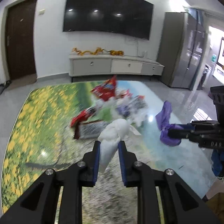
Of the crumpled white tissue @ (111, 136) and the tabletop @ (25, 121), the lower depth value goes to the crumpled white tissue.
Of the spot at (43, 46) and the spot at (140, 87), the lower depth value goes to the spot at (140, 87).
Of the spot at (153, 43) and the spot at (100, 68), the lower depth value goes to the spot at (100, 68).
